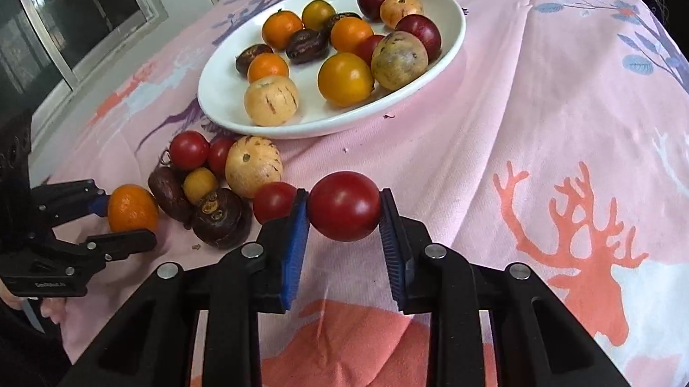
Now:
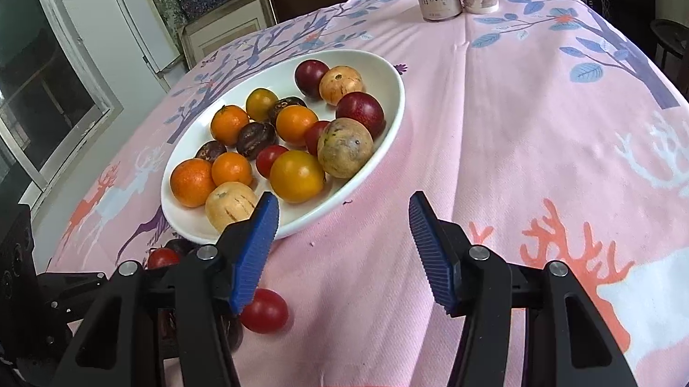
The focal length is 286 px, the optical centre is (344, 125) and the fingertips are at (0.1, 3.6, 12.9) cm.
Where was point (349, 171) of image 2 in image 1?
[400, 82]
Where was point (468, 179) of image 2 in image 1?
[513, 121]
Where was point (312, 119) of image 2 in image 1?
[368, 33]
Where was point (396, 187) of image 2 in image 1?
[441, 112]
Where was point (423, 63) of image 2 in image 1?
[484, 11]
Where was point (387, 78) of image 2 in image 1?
[449, 13]
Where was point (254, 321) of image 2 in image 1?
[269, 215]
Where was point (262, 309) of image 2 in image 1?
[281, 203]
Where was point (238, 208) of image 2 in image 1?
[279, 98]
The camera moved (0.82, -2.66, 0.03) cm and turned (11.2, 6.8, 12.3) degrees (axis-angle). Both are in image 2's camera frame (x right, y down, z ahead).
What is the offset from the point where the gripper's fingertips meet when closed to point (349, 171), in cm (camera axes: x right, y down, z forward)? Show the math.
In image 1: (400, 82)
Lens distortion: small
Corrected for the turn = (400, 82) rotated by (-11.2, -6.8, -12.3) degrees = (361, 131)
Shift in y = 131 − 171 = -40 px
Pixels from centre = 131 − 125 = 6 px
Depth = (focal length × move down − pixels from centre × move ahead) / shift = (286 × (-2.66) − 6 × 0.03) / (-40) = (-760.76 − 0.18) / (-40) = -760.94 / (-40) = 19.0 cm
Right of the camera = (x − centre x) × depth / focal length = (349 − 344) × 19.0 / 286 = 0.3 cm
Down from the camera = (y − centre y) × depth / focal length = (171 − 125) × 19.0 / 286 = 3.1 cm
Offset = (right, down, depth) − fingertips = (0.3, 3.1, 19.0) − (0.1, 3.6, 12.9) = (0.2, -0.5, 6.1) cm
Is that point where the fingertips would close? no
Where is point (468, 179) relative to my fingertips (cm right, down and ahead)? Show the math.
In image 1: (513, 121)
Lens distortion: too large to triangulate
Depth by eye ≈ 17.3 cm
Right of the camera ≈ 8.1 cm
Down from the camera ≈ 3.5 cm
Offset = (right, down, depth) − fingertips = (8.1, 3.5, 17.3) − (0.1, 3.6, 12.9) = (8.0, -0.1, 4.4) cm
Is that point where the fingertips would close? no
